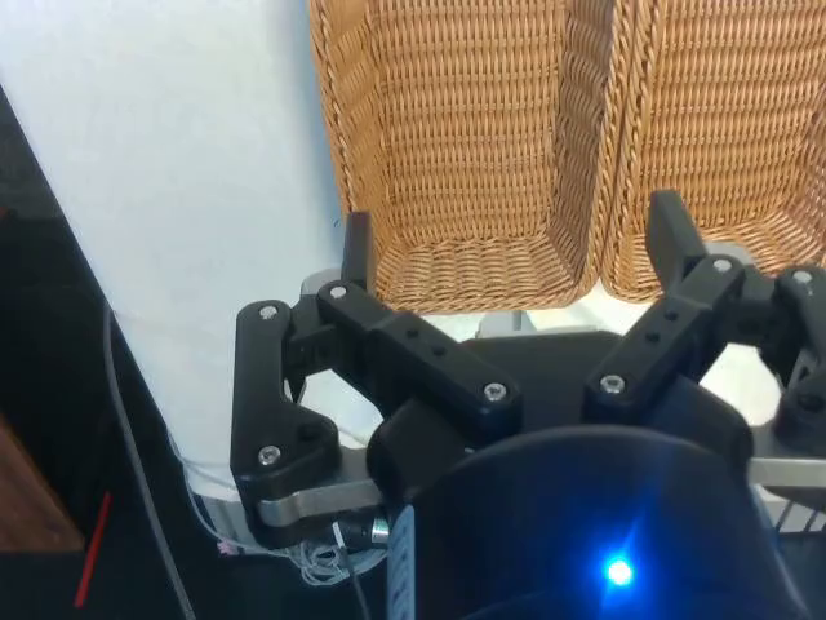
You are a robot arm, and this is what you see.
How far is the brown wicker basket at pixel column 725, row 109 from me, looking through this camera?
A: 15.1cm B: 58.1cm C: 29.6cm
B
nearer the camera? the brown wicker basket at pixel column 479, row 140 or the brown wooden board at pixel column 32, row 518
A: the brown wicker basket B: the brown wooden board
A
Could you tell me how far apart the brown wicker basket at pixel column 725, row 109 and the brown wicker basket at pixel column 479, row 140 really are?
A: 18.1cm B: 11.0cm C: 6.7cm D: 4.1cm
A
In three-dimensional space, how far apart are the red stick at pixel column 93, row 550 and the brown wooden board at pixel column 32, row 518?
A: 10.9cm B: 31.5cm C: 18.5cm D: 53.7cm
A
